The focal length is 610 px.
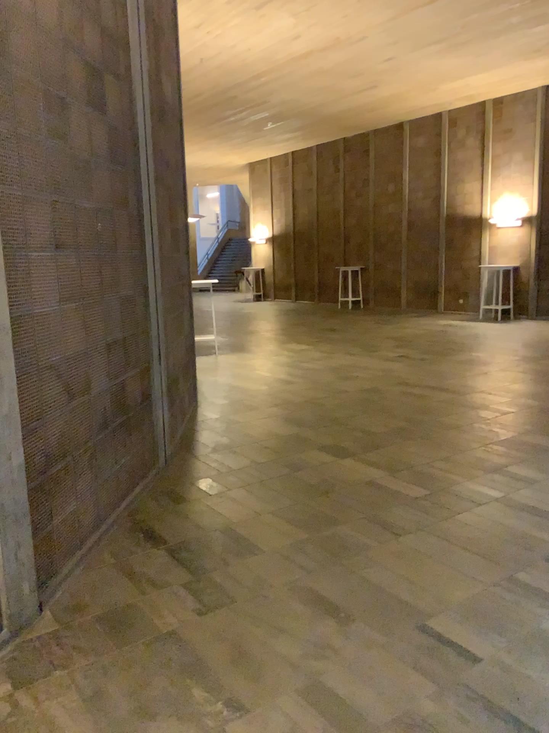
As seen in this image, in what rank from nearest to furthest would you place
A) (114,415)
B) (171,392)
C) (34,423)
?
(34,423)
(114,415)
(171,392)

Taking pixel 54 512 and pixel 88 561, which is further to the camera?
pixel 88 561

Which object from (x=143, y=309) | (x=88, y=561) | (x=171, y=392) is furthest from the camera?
(x=171, y=392)

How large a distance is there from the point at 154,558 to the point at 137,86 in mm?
2949

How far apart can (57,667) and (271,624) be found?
852 mm

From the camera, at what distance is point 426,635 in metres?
2.44

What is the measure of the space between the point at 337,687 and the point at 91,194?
2.60 m

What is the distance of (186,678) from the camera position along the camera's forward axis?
224cm

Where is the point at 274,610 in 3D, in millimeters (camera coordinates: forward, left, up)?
(2652, -5, -1096)

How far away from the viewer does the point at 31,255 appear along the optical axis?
8.59ft

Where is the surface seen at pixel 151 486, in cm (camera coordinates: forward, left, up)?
(409, 82, -86)

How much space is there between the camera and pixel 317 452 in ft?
15.5

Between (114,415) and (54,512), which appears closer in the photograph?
(54,512)

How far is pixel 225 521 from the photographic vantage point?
3.55 metres

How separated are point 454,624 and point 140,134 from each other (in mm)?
3417

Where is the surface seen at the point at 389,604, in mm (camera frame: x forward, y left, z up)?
(2670, -508, -1078)

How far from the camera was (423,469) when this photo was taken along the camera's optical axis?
428cm

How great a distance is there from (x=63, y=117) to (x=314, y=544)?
2.50 m

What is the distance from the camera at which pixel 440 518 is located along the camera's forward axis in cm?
350

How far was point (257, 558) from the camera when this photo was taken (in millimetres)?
3111

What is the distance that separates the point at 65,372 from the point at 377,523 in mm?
1893

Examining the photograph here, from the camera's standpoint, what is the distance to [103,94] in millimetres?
3420

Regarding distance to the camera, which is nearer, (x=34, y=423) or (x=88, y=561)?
(x=34, y=423)
